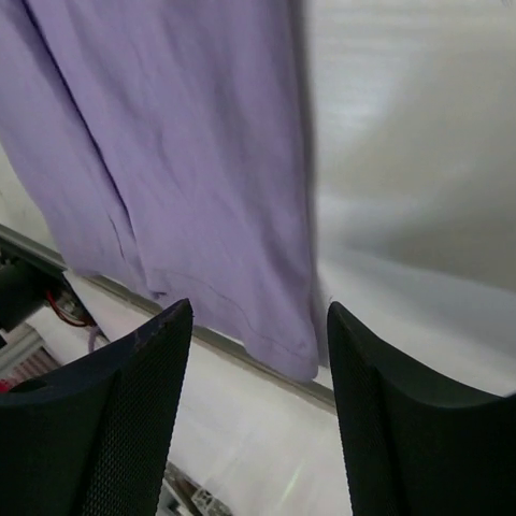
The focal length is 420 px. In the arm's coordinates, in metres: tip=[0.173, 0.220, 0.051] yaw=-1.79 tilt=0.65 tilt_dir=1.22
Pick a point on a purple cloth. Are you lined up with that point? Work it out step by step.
Purple cloth: pixel (142, 115)
Going straight down, the gripper lands at: (320, 246)
Offset right in the image ≈ -0.095 m
Offset up in the image ≈ 0.030 m
Image right, in the arm's axes = (cos(yaw), sin(yaw)) = (cos(-1.79), sin(-1.79)) = (-0.217, -0.976)
Image up, in the arm's axes = (-sin(yaw), cos(yaw)) = (0.976, -0.217)
Move = offset right * image right + offset up * image up = -0.095 * (-0.217, -0.976) + 0.030 * (0.976, -0.217) = (0.050, 0.086) m
New position = tip + move = (0.173, 0.220) + (0.050, 0.086) = (0.223, 0.306) m
Distance to move = sqrt(0.050^2 + 0.086^2) = 0.099 m
Lined up (within 0.02 m)? 0.099 >= 0.02, so no
